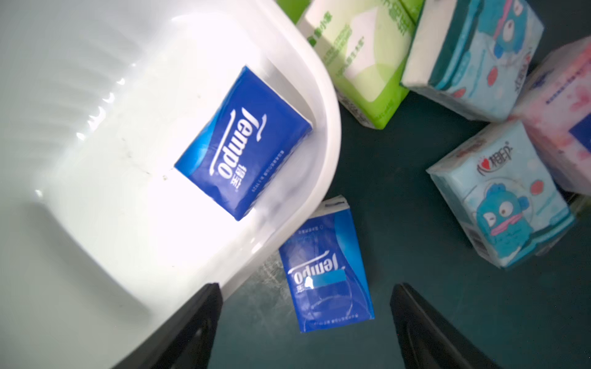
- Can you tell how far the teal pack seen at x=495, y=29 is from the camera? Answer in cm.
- Approx. 9.9 centimetres
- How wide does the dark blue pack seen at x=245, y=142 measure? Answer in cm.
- Approx. 4.2 centimetres
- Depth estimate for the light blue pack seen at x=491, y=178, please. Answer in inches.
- Approx. 4.8 inches
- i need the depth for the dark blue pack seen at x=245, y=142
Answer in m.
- Approx. 0.107 metres
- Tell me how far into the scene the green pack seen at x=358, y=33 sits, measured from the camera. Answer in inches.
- Approx. 4.1 inches
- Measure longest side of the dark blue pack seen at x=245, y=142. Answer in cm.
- Approx. 6.2 centimetres
